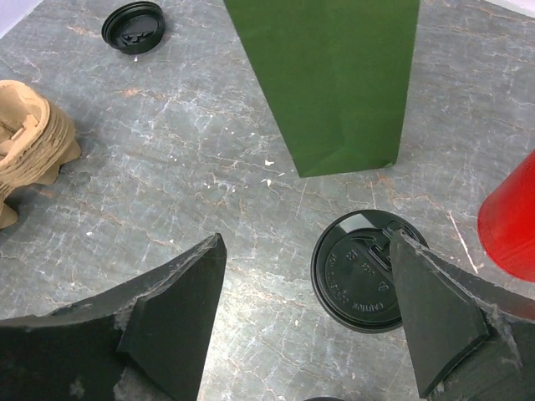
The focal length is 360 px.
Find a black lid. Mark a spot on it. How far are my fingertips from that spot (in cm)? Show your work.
Where the fingertips would meet: at (307, 242), depth ≈ 15.0 cm
Black lid: at (350, 266), depth ≈ 25.8 cm
Ahead = object depth − fingertip depth = 25.8 − 15.0 = 10.8 cm
Right of the fingertips ≈ 3.0 cm
Down from the fingertips ≈ 3.0 cm
Distance = √(ahead² + right² + down²) = √(10.8² + 3.0² + 3.0²) = 11.6 cm
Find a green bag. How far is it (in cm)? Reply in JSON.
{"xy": [328, 48], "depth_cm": 24.0}
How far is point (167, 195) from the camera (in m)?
0.430
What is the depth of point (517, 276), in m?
0.352
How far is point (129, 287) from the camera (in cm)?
9.1
